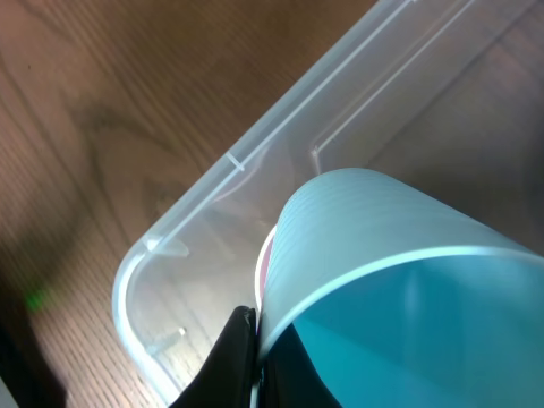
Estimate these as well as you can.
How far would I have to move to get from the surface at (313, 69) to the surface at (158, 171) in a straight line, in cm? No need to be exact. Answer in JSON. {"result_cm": 14}
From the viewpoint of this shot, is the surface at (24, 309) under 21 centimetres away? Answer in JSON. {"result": false}
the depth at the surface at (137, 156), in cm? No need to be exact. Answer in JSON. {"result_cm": 28}
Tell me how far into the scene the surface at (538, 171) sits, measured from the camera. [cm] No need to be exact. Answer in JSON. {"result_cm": 23}
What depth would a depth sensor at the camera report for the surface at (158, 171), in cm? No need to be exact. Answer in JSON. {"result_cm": 28}
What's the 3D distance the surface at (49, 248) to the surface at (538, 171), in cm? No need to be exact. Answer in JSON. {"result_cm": 35}
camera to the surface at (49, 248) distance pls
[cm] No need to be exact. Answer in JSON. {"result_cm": 29}
